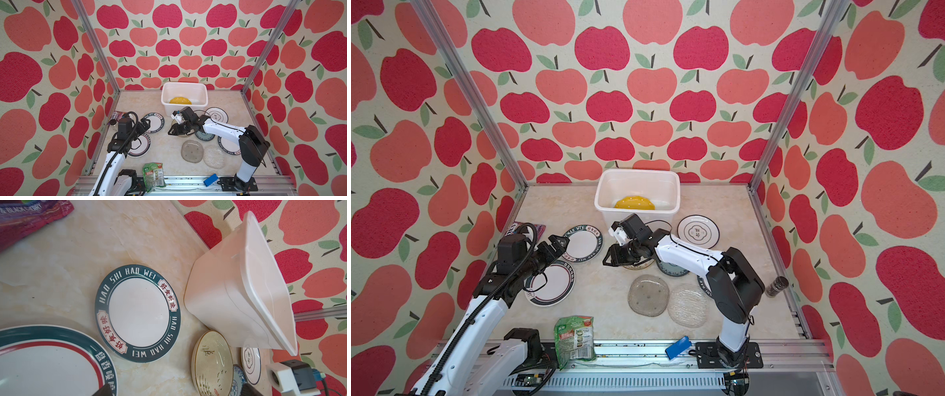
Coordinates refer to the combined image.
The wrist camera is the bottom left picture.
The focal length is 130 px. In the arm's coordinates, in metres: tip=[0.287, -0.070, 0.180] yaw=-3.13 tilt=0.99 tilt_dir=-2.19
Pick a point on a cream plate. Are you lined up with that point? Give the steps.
Cream plate: pixel (213, 368)
Spot straight below the gripper: (112, 370)
Gap right in the image ≈ 0.278 m
Gap up in the image ≈ -0.017 m
Image right, in the arm's axes = (cos(yaw), sin(yaw)) = (cos(-3.13), sin(-3.13)) = (-1.000, -0.012)
Image up, in the arm's axes = (-sin(yaw), cos(yaw)) = (0.012, -1.000)
Move = gap right · image right + gap up · image up = 0.278 · (-1.000, -0.012) + (-0.017) · (0.012, -1.000) = (-0.278, 0.014) m
New position = tip + move = (0.287, -0.070) + (-0.278, 0.014) = (0.009, -0.056) m
Distance to move = √((-0.278)² + 0.014²) = 0.278 m
Lined up (within 0.02 m)? 0.278 ≥ 0.02, so no
